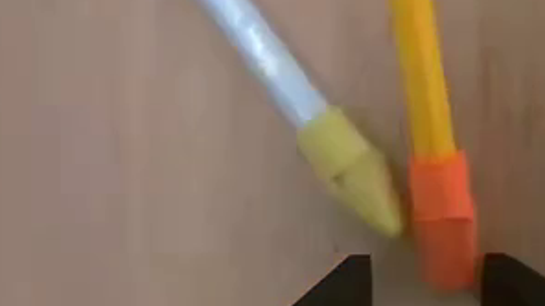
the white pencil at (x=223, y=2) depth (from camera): 0.11 m.
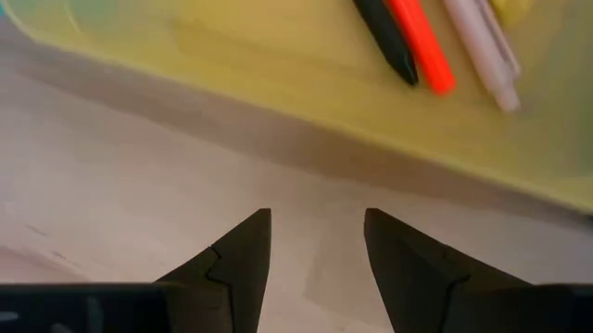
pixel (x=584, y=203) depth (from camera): 0.13 m.
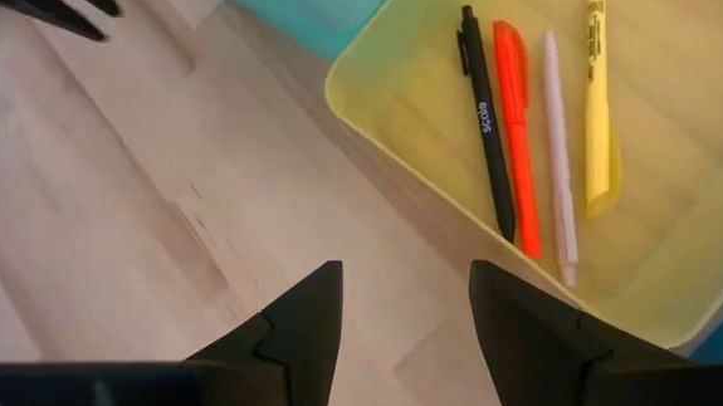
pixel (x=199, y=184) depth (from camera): 0.28 m.
